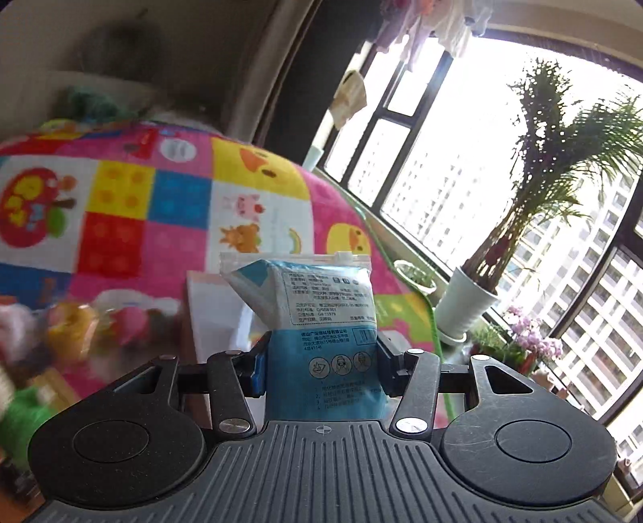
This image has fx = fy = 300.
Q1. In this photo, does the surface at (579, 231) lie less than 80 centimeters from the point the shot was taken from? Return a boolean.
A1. False

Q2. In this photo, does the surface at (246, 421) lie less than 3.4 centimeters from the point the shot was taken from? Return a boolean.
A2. False

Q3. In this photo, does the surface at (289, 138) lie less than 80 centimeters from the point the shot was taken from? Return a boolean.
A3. False

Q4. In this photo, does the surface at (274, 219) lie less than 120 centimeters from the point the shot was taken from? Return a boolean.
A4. True

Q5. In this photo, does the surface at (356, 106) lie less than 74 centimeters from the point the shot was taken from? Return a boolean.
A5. False

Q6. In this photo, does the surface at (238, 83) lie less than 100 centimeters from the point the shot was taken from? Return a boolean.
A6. True

